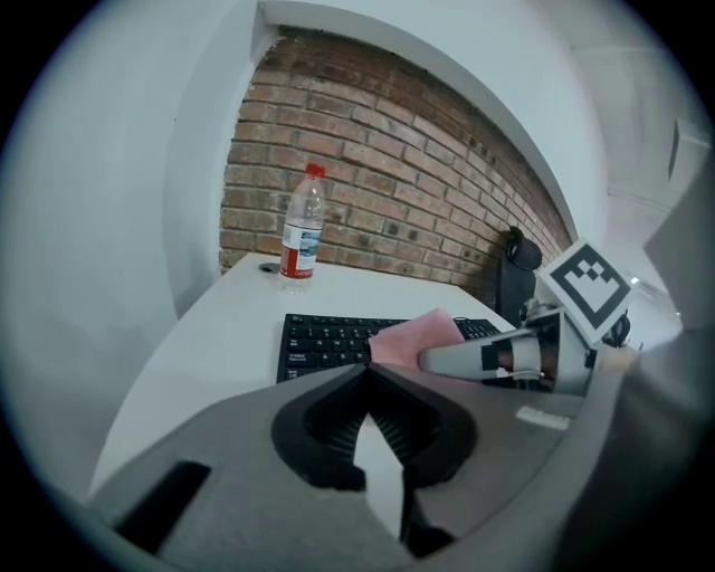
depth check: the point at column 434, row 246 beyond the point at column 310, row 332?
Yep.
Which has more distance from the camera: the cloth seen at column 408, row 334 or the point at column 295, row 269?
The point at column 295, row 269.
Distance from camera to the point at column 228, row 235: does it exceed 90 cm?
Nope.
Is it the case that the point at column 483, row 292 is closer to the camera than the point at column 354, row 264?
Nope.
